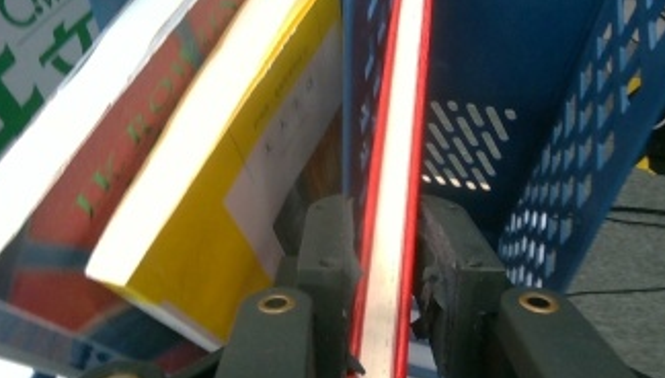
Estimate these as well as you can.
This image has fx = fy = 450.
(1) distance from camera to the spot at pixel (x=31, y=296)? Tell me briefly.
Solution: Around 116 millimeters.
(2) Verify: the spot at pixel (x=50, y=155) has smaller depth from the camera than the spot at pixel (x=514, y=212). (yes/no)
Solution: Yes.
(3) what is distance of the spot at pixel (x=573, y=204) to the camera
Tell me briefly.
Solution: Maybe 166 millimeters.
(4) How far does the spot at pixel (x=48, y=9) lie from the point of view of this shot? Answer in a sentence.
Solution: The depth is 181 millimeters.
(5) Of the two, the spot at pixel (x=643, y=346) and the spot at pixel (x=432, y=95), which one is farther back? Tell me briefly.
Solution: The spot at pixel (x=643, y=346), by depth.
